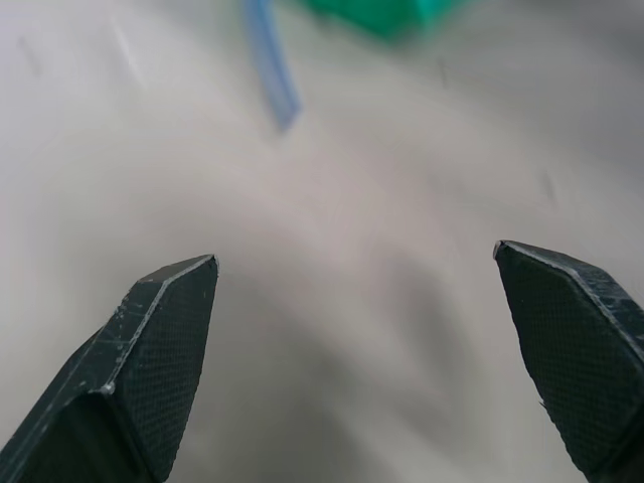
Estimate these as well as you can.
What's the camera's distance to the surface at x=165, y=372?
The depth is 6.9 cm.
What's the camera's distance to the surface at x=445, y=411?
The depth is 10.2 cm.
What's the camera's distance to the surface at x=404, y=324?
The depth is 11.9 cm.
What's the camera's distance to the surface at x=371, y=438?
The depth is 9.9 cm.
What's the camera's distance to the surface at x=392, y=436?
The depth is 10.0 cm.
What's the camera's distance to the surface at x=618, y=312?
The depth is 6.3 cm.
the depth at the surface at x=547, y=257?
Estimated at 8.0 cm.
